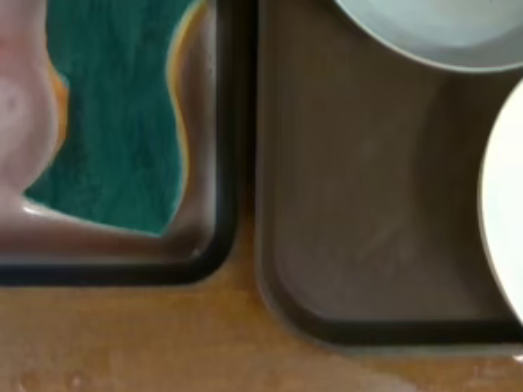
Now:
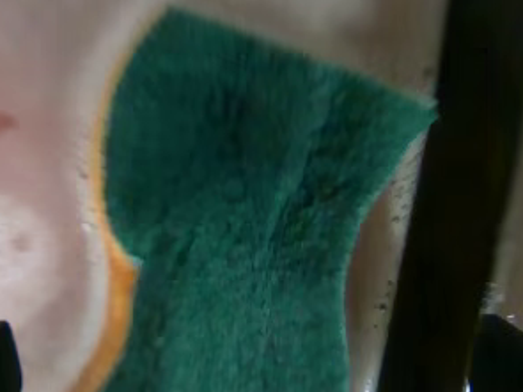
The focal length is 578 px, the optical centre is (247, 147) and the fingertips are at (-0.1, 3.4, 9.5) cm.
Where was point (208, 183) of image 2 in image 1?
[95, 40]
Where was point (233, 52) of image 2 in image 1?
out of view
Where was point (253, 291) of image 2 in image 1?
[124, 90]
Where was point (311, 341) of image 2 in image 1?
[156, 112]
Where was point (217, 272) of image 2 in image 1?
[105, 77]
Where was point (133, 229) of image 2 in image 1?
[60, 59]
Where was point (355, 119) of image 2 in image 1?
[159, 1]
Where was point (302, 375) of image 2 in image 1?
[154, 130]
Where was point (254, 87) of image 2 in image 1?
out of view
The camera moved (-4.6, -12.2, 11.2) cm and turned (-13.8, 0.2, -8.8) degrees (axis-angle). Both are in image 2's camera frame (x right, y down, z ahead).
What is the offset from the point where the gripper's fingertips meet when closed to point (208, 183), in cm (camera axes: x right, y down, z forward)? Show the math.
Match in image 1: (95, 40)
Lens distortion: small
Corrected for the turn = (95, 40) rotated by (13.8, -0.2, 8.8) degrees = (111, -139)
Disparity in y = -139 - 183 = -322 px
Pixels from centre = -139 - 147 = -286 px
Depth = (focal length * move down - pixels from centre * move ahead) / disparity = (578 * (-12.2) - (-286) * 11.2) / (-322) = (-7051.6 - (-3203.2)) / (-322) = -3848.4 / (-322) = 12.0 cm
Right of the camera = (x - centre x) * depth / focal length = (208 - 247) * 12.0 / 578 = -0.8 cm
Down from the camera = (y - centre y) * depth / focal length = (183 - 147) * 12.0 / 578 = 0.7 cm
Offset = (right, down, depth) - fingertips = (-0.8, 0.7, 12.0) - (-0.1, 3.4, 9.5) = (-0.7, -2.7, 2.5) cm
Between the fingers? no
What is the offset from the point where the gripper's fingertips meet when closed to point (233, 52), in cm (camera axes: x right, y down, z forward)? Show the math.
Match in image 1: out of view, so can't triangulate
Estimated depth ~ 11.4 cm
Right of the camera = (x - centre x) * depth / focal length = (233 - 247) * 11.4 / 578 = -0.3 cm
Down from the camera = (y - centre y) * depth / focal length = (52 - 147) * 11.4 / 578 = -1.9 cm
Offset = (right, down, depth) - fingertips = (-0.3, -1.9, 11.4) - (-0.1, 3.4, 9.5) = (-0.2, -5.3, 1.9) cm
Between the fingers? no
